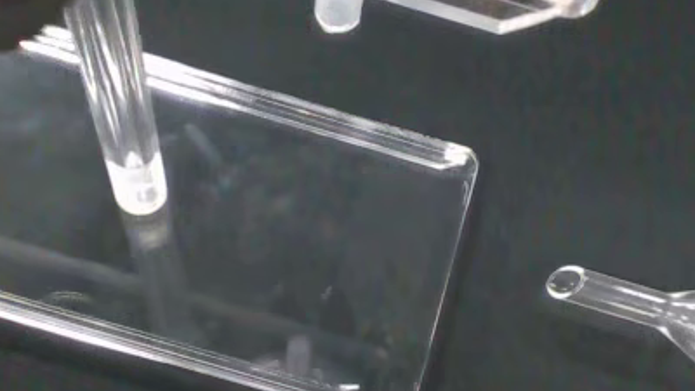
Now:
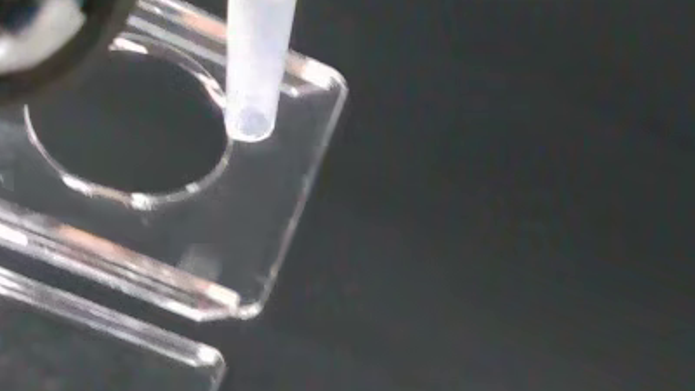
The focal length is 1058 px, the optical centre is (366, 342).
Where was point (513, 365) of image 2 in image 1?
out of view
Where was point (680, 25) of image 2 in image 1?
out of view
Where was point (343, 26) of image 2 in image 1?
out of view
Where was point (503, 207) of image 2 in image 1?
out of view
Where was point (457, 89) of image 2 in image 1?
out of view
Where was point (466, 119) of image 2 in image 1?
out of view
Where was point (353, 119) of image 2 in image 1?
out of view
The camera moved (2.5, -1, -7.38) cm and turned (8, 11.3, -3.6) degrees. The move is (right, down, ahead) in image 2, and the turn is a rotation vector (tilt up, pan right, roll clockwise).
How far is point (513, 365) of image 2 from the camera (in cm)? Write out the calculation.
Same point in image 1: out of view, so can't triangulate
Depth by eye ≈ 46.7 cm
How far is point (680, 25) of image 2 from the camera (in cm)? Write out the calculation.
Same point in image 1: out of view, so can't triangulate
Depth by eye ≈ 60.7 cm
